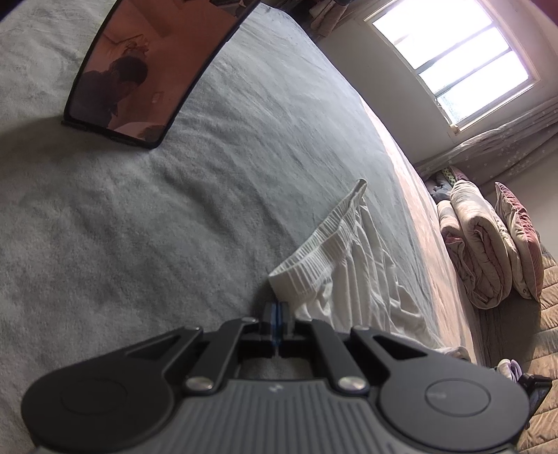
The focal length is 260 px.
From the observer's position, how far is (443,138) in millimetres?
1950

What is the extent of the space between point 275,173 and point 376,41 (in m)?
2.525

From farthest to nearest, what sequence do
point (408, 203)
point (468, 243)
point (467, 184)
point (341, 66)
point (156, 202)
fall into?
point (341, 66)
point (467, 184)
point (468, 243)
point (408, 203)
point (156, 202)

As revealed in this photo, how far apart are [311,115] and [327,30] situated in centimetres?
218.1

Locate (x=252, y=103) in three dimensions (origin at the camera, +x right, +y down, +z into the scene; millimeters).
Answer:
(-27, -169, 277)

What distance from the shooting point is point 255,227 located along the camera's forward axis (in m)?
0.192

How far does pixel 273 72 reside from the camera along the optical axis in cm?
39.4

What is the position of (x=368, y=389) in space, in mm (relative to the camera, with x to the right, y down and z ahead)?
(25, 39, 60)

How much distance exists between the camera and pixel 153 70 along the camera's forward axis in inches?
4.69

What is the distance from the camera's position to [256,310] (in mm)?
159

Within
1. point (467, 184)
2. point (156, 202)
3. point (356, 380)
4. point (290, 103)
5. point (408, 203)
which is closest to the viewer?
point (356, 380)

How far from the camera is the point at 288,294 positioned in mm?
166

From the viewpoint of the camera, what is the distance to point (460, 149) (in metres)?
1.780

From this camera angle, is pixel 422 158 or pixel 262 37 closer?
pixel 262 37

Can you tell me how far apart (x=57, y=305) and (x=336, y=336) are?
11.8 cm

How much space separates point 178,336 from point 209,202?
0.345 feet

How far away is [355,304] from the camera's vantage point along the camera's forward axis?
0.212 metres

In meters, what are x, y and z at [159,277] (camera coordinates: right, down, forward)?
(-0.060, 0.016, 0.125)

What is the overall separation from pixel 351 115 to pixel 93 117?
745mm

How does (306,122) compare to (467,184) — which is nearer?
(306,122)

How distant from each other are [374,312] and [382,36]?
264.6 centimetres

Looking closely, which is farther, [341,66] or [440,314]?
[341,66]

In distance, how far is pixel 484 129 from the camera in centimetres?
169.0
